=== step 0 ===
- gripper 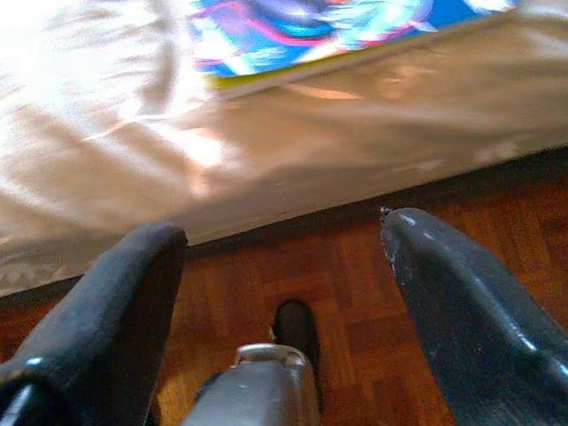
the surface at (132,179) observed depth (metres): 0.267
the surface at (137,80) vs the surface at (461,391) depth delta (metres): 0.176
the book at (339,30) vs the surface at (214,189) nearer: book at (339,30)
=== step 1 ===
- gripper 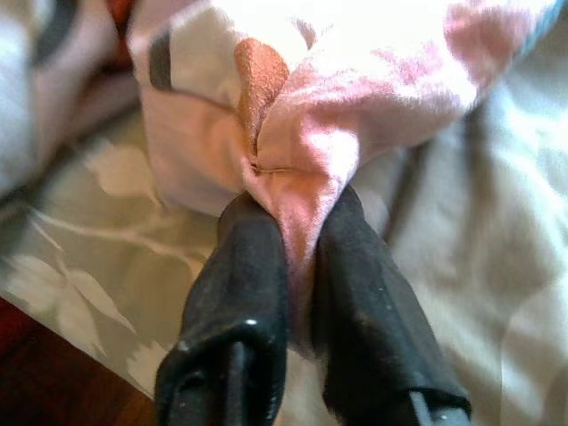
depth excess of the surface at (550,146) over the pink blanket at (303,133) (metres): 0.046
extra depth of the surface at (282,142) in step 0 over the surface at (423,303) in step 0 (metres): 0.173
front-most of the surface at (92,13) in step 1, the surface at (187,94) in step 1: surface at (187,94) in step 1
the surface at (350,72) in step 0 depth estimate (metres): 0.237
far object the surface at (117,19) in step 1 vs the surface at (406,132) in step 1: surface at (117,19) in step 1
